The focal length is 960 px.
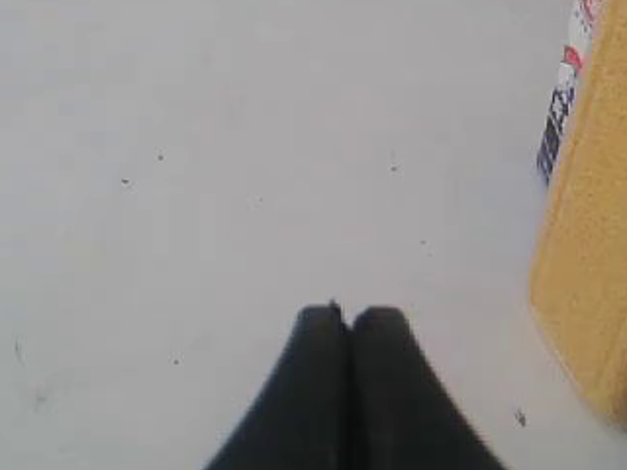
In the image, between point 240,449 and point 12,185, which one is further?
point 12,185

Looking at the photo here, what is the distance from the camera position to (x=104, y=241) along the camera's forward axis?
0.308 metres

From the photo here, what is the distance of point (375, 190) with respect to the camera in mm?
327

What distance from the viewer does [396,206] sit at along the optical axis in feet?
1.057

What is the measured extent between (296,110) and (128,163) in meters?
0.064

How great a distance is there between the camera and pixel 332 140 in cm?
34.3

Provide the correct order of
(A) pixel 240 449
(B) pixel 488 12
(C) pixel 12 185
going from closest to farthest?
1. (A) pixel 240 449
2. (C) pixel 12 185
3. (B) pixel 488 12

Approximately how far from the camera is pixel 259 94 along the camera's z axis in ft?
1.178

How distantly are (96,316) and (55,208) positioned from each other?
47 millimetres

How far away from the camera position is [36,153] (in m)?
0.333

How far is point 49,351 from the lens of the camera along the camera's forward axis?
0.919ft

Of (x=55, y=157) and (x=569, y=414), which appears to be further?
(x=55, y=157)

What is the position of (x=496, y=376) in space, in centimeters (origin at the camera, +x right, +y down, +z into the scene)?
(5.2, 4.0, 27.9)

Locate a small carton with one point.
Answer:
[577, 67]

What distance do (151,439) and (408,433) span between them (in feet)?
0.605

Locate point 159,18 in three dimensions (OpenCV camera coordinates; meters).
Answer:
(-0.063, -0.088, 0.389)

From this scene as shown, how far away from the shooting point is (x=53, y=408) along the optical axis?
268 mm
